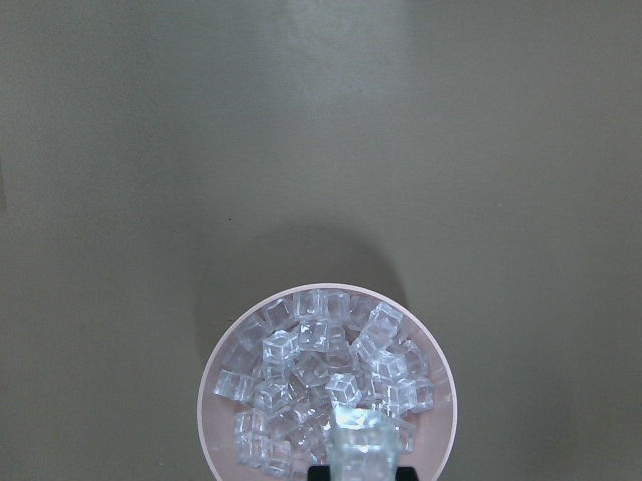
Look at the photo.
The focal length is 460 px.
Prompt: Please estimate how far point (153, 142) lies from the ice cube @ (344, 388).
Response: The distance is about 281 millimeters.

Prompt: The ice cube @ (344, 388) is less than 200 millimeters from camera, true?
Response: nope

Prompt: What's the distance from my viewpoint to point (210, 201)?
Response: Point (210, 201) sits about 436 millimeters away.

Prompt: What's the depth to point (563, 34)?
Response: Estimated at 435 millimeters.

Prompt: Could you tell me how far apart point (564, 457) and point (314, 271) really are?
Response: Roughly 305 millimeters.

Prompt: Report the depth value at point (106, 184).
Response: Close to 434 millimeters.

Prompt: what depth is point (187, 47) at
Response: I'd say 429 millimeters.

